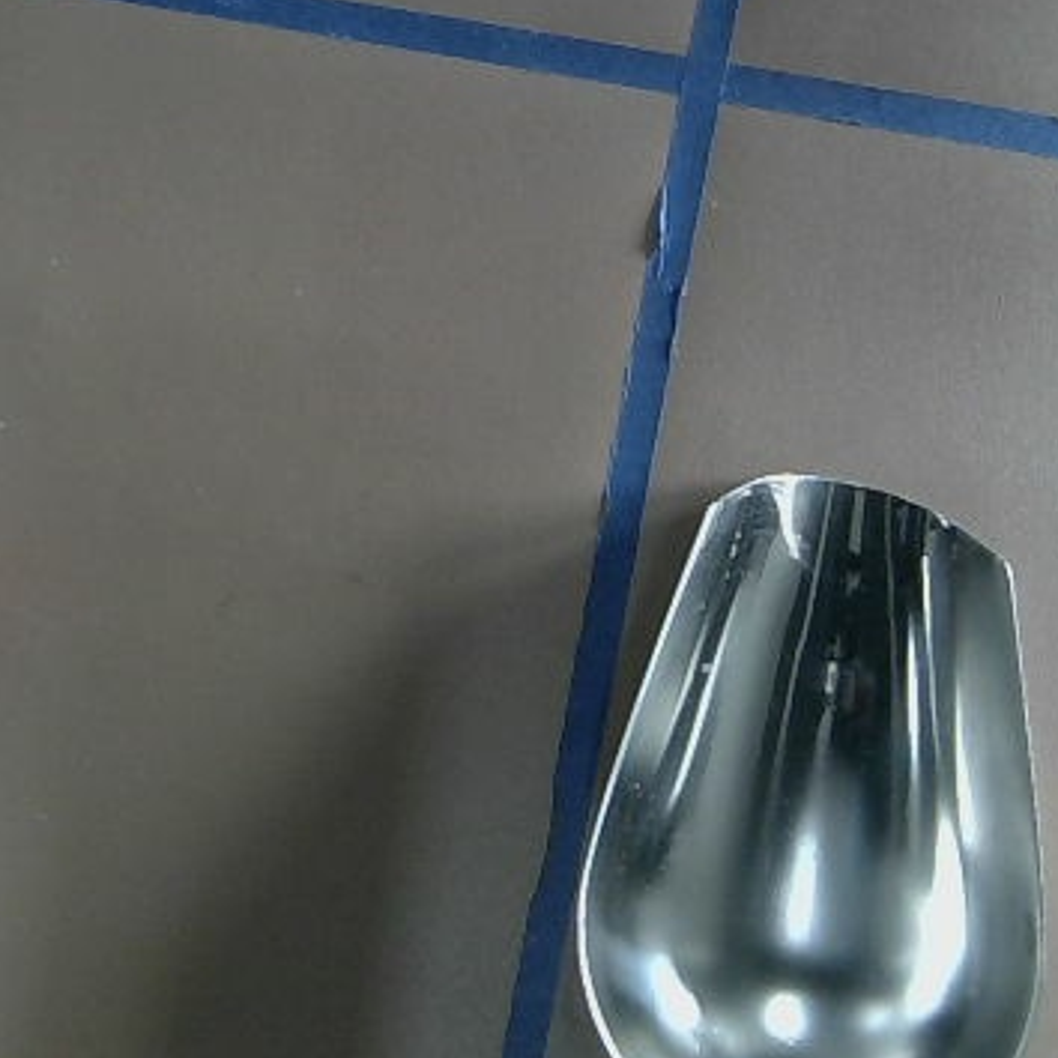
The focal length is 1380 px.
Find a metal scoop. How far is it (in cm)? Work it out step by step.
Location: (808, 892)
Endpoints: (608, 792), (1032, 792)
Size in pixels = 1032 - 608 = 424 px
Physical size: about 9.4 cm
Depth = focal length * physical size / size in pixels = 1380 * 9.4 / 424 = 30.6 cm
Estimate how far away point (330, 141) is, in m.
0.35
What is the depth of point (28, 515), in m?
0.35
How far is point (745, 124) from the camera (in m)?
0.34
